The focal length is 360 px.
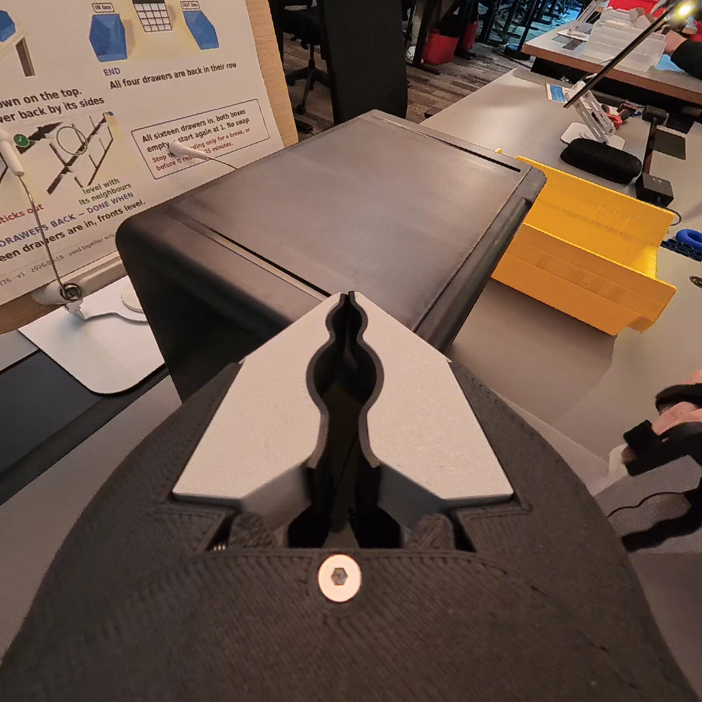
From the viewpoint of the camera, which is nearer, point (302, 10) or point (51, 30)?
point (51, 30)

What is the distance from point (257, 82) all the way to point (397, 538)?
41.4 centimetres

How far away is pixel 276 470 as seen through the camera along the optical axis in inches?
2.77

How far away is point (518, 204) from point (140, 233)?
8.80 inches

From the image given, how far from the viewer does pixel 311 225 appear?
18.5cm

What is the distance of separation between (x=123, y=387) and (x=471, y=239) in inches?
13.06

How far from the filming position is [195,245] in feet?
0.54

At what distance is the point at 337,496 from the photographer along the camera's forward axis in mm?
239

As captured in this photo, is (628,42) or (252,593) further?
(628,42)

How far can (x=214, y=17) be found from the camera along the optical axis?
0.866 ft

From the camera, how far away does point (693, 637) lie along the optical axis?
29.2 centimetres

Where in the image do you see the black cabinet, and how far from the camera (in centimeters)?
[340,197], 20.5 centimeters

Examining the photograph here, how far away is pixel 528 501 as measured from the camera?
0.214 ft

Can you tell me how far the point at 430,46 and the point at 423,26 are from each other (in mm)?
332

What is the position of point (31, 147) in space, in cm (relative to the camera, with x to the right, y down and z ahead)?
(-19.0, -12.1, 20.6)

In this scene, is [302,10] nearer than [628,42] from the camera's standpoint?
No

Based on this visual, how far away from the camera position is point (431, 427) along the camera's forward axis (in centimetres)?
7.9

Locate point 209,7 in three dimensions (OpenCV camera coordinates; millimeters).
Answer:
(-109, -265, 259)
